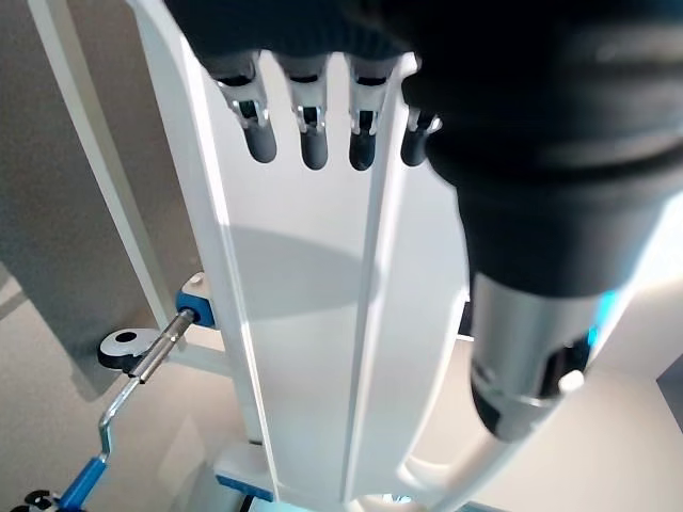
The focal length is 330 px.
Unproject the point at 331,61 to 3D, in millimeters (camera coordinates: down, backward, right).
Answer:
(-123, -195, -10)

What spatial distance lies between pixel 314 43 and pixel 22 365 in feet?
2.370

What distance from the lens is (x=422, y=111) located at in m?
0.064

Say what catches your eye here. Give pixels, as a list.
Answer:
- crank [124, 396]

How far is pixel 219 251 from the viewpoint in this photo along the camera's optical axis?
0.306 m

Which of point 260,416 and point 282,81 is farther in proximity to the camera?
point 260,416

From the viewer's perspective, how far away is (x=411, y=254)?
254mm

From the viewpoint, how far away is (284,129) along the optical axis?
9.00 inches

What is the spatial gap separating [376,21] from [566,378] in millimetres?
84

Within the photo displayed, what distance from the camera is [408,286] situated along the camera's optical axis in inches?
10.59

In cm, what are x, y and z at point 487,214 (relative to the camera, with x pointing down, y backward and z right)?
(-1.1, -6.2, 2.6)

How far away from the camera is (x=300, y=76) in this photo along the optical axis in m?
0.127

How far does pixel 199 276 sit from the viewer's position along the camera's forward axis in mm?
434

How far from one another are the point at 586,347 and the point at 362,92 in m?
0.117

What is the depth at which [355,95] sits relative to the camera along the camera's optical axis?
0.138 meters

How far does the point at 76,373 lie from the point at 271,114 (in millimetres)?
664

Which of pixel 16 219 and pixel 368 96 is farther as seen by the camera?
pixel 16 219

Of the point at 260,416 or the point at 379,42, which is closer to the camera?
the point at 379,42
